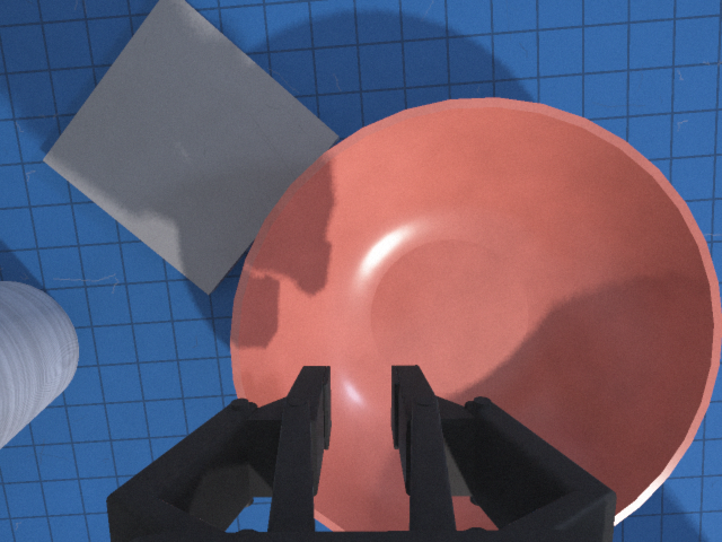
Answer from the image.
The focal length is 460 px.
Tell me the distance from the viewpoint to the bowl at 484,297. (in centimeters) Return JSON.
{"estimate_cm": 21.1}
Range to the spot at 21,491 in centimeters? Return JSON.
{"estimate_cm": 23.2}
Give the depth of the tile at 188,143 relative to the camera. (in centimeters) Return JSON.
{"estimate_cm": 19.9}
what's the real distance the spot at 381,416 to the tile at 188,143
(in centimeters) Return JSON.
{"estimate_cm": 14.8}
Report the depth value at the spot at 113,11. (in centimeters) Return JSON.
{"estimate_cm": 19.8}
